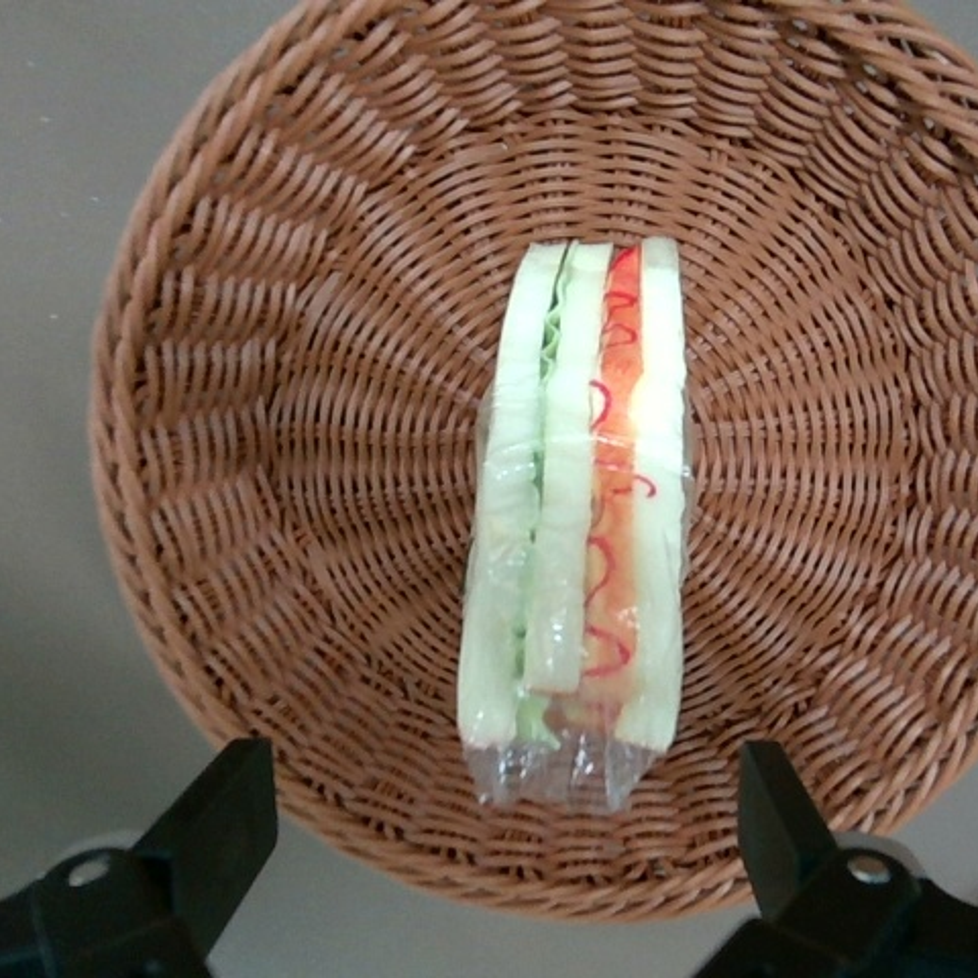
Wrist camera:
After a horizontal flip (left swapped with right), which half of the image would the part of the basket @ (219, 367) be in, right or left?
Right.

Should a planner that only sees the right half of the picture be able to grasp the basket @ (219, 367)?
No.

